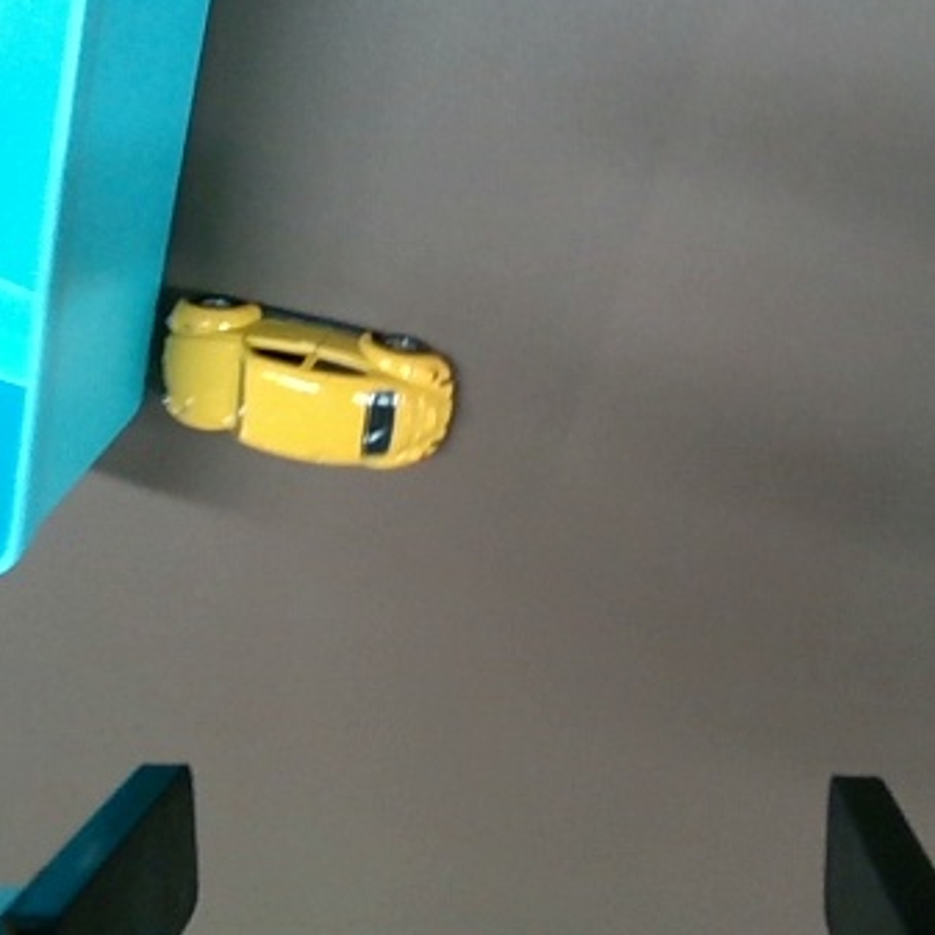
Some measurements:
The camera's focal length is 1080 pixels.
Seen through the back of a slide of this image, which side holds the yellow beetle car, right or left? right
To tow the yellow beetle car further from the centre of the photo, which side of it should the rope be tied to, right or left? left
